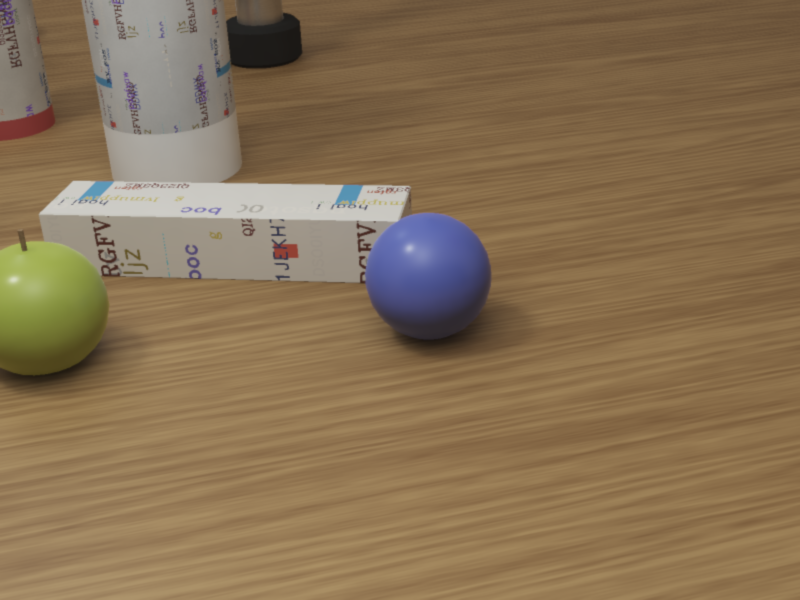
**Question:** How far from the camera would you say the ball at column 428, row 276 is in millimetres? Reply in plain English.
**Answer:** 497 mm from the camera.

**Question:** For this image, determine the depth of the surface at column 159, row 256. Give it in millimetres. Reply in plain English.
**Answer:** Estimated at 598 mm.

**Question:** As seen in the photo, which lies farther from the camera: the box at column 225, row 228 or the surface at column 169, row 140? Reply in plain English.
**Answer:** The surface at column 169, row 140 is more distant.

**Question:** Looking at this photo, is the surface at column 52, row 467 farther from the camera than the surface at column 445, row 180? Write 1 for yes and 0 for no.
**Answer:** 0

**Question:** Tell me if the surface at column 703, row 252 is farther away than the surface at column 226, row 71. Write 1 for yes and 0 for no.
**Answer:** 0

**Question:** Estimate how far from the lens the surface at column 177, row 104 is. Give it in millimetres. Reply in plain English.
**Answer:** 689 mm or so.

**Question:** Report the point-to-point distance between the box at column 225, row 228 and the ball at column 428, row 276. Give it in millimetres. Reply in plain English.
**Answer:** Around 140 mm, point to point.

